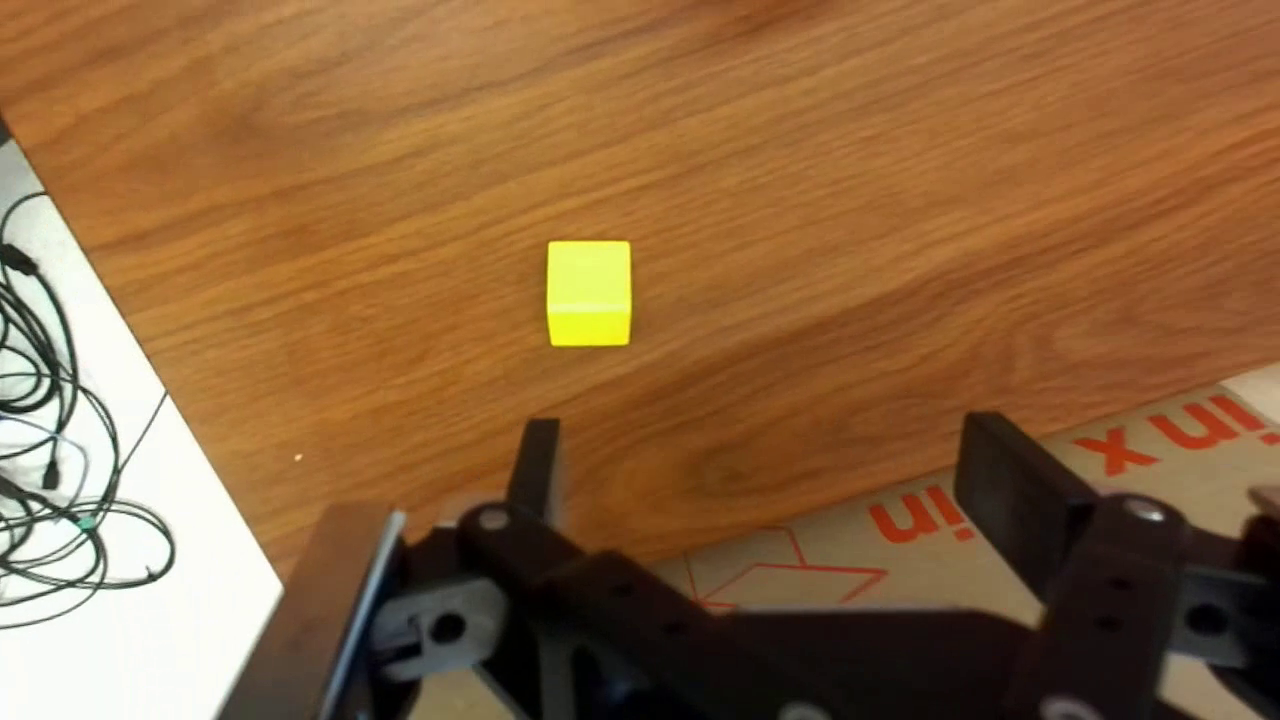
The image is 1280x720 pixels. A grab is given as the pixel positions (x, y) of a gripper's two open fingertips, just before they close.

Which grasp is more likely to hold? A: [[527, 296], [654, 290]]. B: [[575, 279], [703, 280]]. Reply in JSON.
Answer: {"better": "A", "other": "finger_hits_object"}

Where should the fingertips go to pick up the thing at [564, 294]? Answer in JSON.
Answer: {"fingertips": [[521, 295], [658, 294]]}

